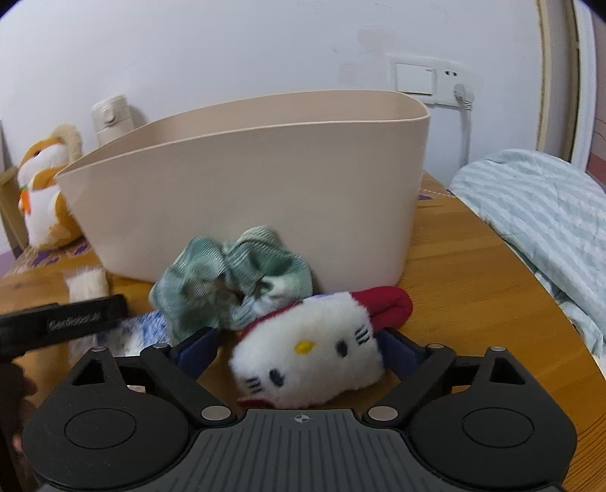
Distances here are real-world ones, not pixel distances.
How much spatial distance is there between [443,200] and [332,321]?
0.25m

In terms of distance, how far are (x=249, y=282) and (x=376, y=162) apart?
0.08 metres

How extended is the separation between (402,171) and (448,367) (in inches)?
3.40

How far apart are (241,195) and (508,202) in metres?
0.31

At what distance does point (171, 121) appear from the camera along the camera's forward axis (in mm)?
297

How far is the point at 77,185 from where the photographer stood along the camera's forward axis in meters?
0.15

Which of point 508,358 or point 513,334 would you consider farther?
point 513,334

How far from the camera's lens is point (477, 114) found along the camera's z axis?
406 millimetres

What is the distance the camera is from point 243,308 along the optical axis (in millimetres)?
142

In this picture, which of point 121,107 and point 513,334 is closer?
point 513,334

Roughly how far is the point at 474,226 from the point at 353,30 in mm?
345

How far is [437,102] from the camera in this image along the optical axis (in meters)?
0.39

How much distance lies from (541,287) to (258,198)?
227 millimetres

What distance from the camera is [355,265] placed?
0.508 ft

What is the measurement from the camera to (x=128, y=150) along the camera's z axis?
0.26 m

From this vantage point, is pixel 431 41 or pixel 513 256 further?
pixel 431 41

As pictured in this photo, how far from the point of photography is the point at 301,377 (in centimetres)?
10.5

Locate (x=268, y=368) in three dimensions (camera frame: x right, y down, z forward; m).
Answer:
(-0.012, 0.039, 0.103)

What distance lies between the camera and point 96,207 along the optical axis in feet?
0.53

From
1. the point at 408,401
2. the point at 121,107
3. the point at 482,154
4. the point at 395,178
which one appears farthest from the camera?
the point at 482,154

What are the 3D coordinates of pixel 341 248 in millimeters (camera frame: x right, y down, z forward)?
(21, -9, 147)

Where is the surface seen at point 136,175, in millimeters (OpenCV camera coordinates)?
(-90, -50, 131)

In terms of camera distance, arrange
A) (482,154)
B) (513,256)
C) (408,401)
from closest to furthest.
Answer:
(408,401)
(513,256)
(482,154)
